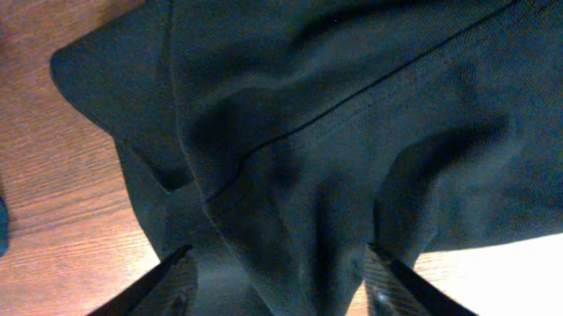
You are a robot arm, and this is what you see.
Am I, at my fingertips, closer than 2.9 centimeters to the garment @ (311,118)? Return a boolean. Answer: false
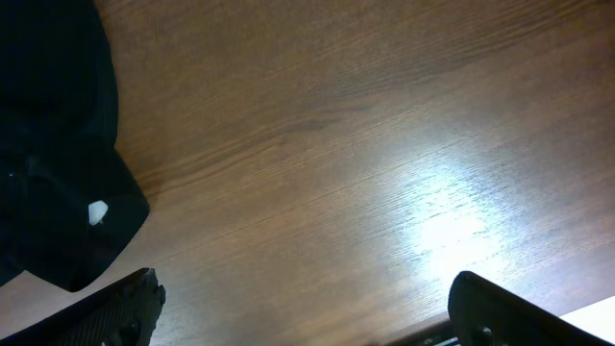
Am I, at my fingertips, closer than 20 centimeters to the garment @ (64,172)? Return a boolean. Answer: false
